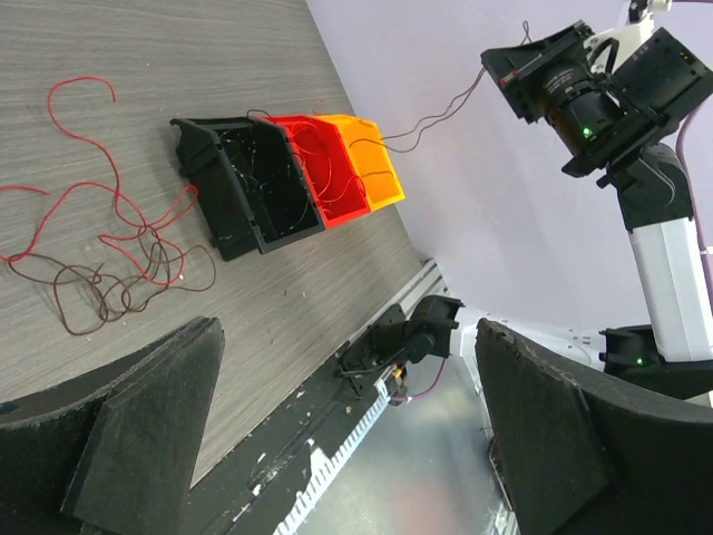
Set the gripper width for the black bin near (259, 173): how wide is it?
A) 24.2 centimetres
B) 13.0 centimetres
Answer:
B
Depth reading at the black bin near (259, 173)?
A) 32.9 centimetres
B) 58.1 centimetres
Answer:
B
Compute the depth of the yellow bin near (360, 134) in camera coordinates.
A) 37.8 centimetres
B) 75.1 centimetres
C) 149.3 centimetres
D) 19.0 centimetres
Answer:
B
